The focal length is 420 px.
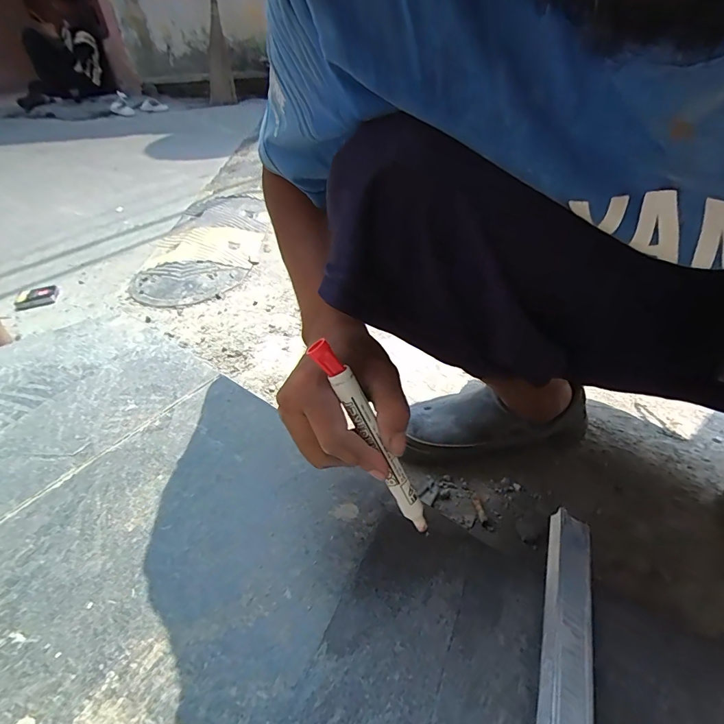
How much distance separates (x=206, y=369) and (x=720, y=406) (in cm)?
55.6

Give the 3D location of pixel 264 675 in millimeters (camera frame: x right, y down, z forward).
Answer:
(-69, 221, 294)

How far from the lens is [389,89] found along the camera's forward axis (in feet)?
0.71

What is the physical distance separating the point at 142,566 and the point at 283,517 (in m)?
0.12

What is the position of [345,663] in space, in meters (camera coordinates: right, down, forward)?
(-0.011, 0.210, 0.290)

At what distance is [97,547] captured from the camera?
1.218 feet

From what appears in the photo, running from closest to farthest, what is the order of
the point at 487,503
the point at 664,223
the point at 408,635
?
the point at 664,223 → the point at 408,635 → the point at 487,503

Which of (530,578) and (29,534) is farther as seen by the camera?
(29,534)

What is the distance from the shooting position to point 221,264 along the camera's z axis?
117.0cm

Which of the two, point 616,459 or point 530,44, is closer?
point 530,44

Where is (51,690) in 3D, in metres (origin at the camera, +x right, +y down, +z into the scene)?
(-0.218, 0.231, 0.293)

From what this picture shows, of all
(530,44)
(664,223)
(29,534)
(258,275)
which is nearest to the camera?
(530,44)

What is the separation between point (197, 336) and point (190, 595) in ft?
2.34

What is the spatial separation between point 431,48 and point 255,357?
0.64 m

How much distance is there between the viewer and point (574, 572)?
1.027 feet

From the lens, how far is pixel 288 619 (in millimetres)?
320

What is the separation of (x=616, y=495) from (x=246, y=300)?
890mm

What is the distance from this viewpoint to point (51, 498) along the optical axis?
41.7 cm

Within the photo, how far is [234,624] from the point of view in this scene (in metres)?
0.32

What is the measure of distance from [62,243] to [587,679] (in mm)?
1908

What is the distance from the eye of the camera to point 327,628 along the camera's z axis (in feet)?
1.02

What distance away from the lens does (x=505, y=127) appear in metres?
0.20

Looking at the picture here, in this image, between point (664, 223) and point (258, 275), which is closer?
point (664, 223)
